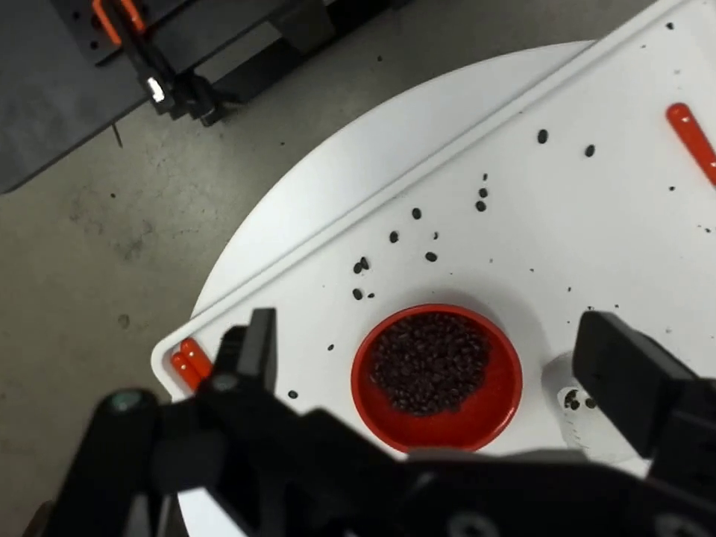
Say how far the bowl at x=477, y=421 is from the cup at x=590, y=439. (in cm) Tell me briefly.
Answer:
13.5 cm or so.
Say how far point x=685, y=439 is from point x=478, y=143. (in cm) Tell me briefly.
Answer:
47.3 cm or so.
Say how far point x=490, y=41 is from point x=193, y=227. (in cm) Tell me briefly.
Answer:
84.7 cm or so.
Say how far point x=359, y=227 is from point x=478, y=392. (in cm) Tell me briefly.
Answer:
21.7 cm or so.
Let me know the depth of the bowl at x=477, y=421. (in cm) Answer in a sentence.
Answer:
It's roughly 57.8 cm from the lens.
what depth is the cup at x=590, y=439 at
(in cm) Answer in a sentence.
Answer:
I'd estimate 61.3 cm.
